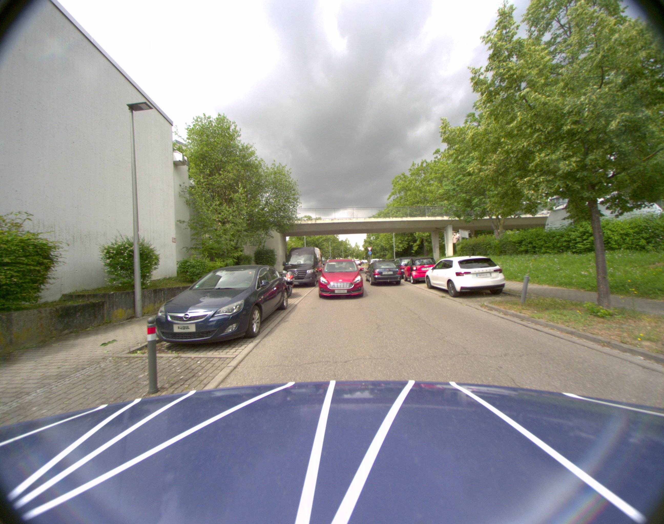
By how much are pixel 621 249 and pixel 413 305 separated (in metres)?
9.03

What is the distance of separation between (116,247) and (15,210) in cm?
182

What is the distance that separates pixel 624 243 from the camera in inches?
362

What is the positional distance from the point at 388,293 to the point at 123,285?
974cm

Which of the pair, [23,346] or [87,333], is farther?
[87,333]

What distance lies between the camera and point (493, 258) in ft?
51.5

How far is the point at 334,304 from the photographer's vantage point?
8.93 meters

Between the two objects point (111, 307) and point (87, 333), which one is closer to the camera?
point (87, 333)

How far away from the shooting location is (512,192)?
512 centimetres

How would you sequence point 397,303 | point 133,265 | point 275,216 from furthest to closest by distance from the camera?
point 275,216
point 397,303
point 133,265

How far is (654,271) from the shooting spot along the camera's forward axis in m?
7.08

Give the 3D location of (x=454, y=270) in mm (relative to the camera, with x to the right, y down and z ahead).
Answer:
(4456, 226, 8563)

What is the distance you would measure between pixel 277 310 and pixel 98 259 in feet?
18.9

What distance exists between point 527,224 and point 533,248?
18181 millimetres

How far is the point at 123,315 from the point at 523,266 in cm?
1596

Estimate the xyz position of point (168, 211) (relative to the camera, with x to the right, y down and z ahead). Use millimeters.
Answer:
(-7437, -2368, 10515)

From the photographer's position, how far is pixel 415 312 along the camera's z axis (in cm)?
719

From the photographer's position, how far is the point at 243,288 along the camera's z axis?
23.3ft

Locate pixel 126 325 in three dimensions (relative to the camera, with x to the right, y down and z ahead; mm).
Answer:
(-5524, 1634, 6242)

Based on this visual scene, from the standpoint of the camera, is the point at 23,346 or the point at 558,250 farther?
the point at 558,250

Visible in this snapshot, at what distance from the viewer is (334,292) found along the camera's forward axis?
948 cm

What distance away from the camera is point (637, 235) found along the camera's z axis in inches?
348

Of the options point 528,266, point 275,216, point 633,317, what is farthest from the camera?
point 275,216
